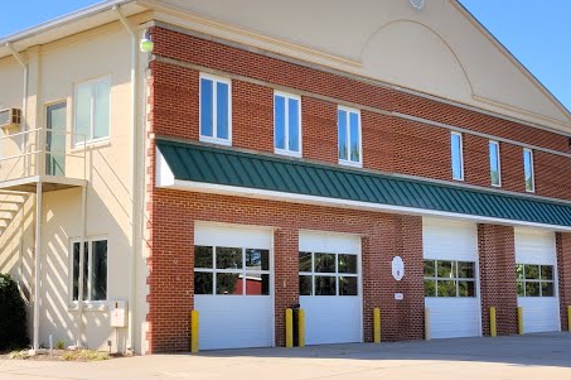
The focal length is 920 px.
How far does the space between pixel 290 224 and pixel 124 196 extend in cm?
424

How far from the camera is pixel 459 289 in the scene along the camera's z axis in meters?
27.3

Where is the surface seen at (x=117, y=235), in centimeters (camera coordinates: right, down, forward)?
(-351, 93, 1947)

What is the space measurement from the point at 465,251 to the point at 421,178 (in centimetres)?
310

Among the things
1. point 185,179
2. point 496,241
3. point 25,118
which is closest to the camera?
point 185,179

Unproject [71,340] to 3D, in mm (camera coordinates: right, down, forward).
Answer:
(-4623, 3215, 20271)

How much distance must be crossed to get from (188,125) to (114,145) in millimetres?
1700

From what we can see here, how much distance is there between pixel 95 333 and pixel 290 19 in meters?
8.73

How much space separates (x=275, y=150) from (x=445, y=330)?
27.3ft

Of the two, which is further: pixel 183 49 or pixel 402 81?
pixel 402 81

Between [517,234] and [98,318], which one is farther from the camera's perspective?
[517,234]

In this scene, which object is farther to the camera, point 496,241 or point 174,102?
point 496,241

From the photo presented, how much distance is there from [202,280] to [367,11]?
9289 millimetres

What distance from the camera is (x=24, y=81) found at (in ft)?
73.7

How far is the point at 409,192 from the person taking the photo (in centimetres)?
2498

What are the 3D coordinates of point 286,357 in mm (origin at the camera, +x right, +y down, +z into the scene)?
(28, 3217, 18081)

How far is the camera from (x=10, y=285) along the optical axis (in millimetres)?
21329

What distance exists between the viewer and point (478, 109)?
2898 centimetres

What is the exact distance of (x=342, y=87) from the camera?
23768 mm

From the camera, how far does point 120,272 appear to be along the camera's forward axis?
1933cm

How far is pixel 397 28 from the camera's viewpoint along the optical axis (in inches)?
1024

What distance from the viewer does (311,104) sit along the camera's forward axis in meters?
22.9

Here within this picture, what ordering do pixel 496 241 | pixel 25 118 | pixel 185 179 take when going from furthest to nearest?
pixel 496 241 > pixel 25 118 > pixel 185 179
